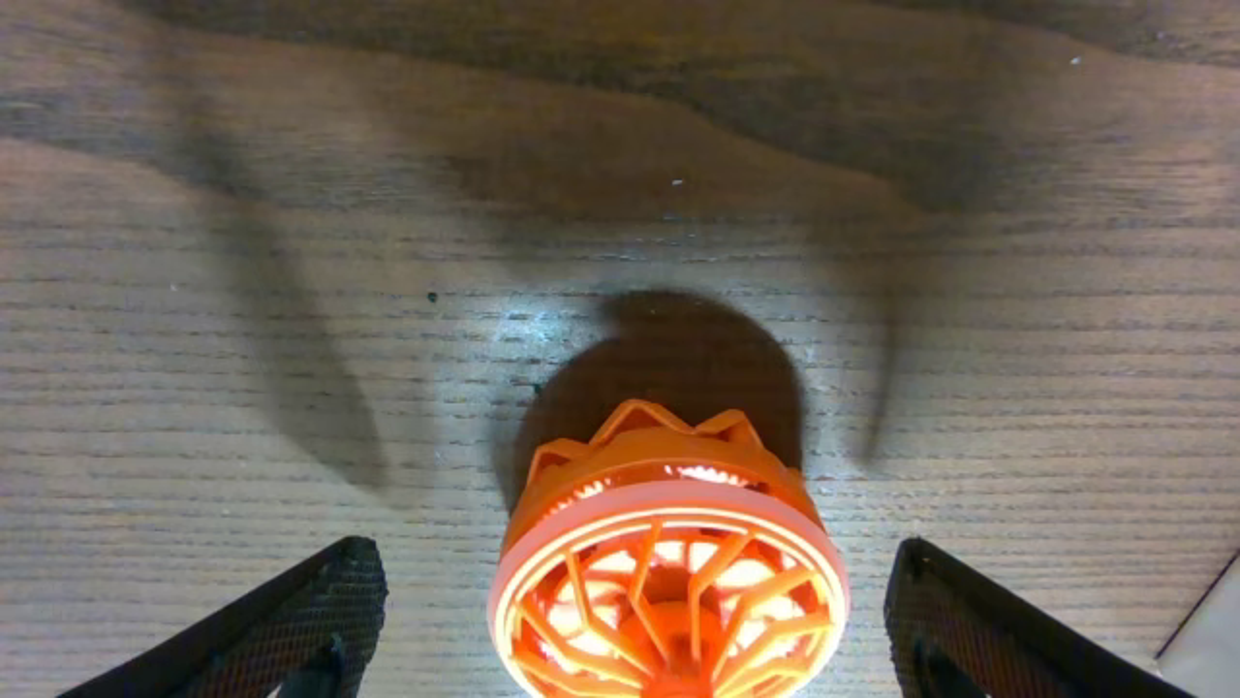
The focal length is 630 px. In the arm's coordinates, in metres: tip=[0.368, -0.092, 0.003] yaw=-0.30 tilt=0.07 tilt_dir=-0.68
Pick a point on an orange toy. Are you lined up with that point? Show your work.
Orange toy: at (669, 592)
Spot straight below the gripper: (617, 572)
Error right in the picture ≈ 0.007 m
Error up in the picture ≈ 0.009 m (as if seen from straight overhead; perspective puts the point's pixel below the landing spot)
Picture right, in the arm's axes = (cos(yaw), sin(yaw)) = (cos(-0.30), sin(-0.30)) = (0.955, -0.296)
Picture up, in the arm's axes = (-sin(yaw), cos(yaw)) = (0.296, 0.955)
Move = error right * picture right + error up * picture up = 0.007 * (0.955, -0.296) + 0.009 * (0.296, 0.955) = (0.009, 0.007) m
Goal = tip + move = (0.368, -0.092) + (0.009, 0.007) = (0.377, -0.085) m
Distance to move = sqrt(0.009^2 + 0.007^2) = 0.011 m
Lined up (within 0.02 m)? 0.011 < 0.02, so yes
